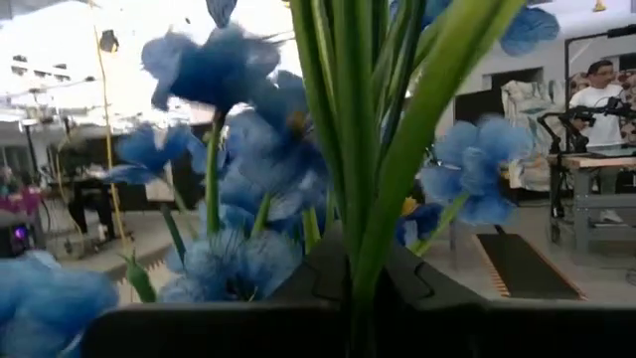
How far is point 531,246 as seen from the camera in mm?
3058

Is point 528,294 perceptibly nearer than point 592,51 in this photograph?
Yes

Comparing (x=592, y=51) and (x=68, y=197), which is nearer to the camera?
(x=592, y=51)

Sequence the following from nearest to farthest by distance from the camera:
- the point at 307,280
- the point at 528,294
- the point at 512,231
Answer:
the point at 307,280 < the point at 528,294 < the point at 512,231

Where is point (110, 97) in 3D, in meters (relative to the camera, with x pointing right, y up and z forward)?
(-2.730, 1.068, 4.093)

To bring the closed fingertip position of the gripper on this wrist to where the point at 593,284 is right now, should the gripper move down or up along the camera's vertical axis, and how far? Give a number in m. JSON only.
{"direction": "down", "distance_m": 0.722}

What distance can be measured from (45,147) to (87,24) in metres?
1.625

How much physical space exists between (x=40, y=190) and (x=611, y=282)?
19.471 feet

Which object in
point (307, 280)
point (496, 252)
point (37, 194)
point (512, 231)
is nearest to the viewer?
point (307, 280)

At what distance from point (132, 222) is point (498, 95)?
5.493 metres

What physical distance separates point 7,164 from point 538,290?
569.6 cm

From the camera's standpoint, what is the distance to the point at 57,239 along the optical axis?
3996 mm

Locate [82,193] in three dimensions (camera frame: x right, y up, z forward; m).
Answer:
(-3.161, -0.166, 4.186)

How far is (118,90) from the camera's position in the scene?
4114 millimetres

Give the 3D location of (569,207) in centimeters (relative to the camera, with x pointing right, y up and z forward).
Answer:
(220.4, -23.6, 282.7)

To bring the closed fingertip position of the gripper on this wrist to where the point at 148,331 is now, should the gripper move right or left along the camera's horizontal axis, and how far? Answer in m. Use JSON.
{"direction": "left", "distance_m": 0.030}

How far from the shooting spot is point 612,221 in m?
2.635

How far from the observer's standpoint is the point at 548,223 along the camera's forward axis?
11.981ft

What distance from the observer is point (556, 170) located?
2.970 metres

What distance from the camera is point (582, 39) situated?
3123 millimetres

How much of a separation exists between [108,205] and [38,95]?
1.578 m

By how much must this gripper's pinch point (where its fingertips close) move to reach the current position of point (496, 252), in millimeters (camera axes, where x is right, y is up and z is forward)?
(1626, -652, 2890)

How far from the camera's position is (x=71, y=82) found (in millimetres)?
4033

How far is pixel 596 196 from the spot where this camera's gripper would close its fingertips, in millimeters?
3272

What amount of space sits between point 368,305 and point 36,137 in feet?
17.482

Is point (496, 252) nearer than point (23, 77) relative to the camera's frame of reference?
Yes

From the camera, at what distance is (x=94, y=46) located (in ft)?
13.179
